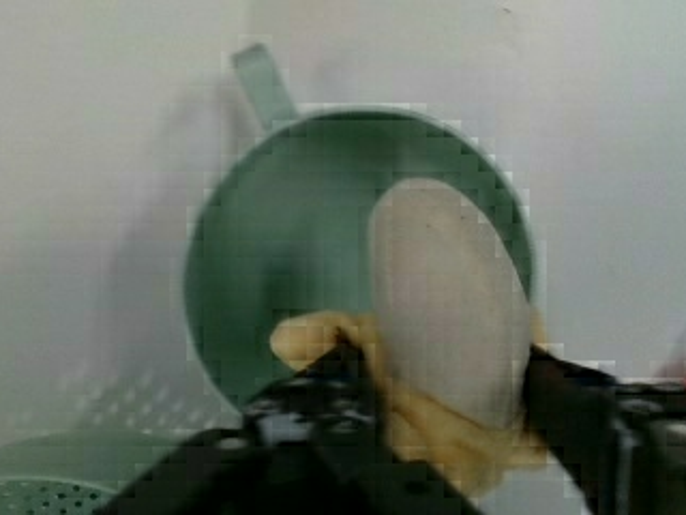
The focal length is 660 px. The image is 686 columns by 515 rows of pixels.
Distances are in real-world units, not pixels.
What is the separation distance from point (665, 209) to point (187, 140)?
21.6 centimetres

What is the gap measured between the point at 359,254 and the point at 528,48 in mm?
125

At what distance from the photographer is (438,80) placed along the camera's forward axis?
0.307 m

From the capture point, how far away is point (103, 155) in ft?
0.995

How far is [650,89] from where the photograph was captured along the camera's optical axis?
0.305 metres

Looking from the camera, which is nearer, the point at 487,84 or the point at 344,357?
the point at 344,357

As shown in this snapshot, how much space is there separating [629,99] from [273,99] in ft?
0.527

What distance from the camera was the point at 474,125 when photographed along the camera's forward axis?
0.305 metres

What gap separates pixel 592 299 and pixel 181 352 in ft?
0.602

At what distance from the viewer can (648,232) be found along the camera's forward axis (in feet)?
0.978

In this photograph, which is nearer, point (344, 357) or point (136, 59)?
point (344, 357)

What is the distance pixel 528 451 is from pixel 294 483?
77 millimetres

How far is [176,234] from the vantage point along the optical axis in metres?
0.302

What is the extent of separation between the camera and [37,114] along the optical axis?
30.4cm

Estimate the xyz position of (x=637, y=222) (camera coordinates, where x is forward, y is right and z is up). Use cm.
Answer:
(29.9, 12.9, 1.6)

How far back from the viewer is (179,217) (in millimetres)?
302

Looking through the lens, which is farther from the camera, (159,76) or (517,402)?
(159,76)

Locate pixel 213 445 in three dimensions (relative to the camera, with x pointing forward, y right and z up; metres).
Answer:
(0.105, -0.021, -0.030)

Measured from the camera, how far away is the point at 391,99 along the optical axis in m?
0.307

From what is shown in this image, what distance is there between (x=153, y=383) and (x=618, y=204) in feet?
0.729

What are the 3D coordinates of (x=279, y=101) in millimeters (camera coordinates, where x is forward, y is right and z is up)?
(306, -29, 72)
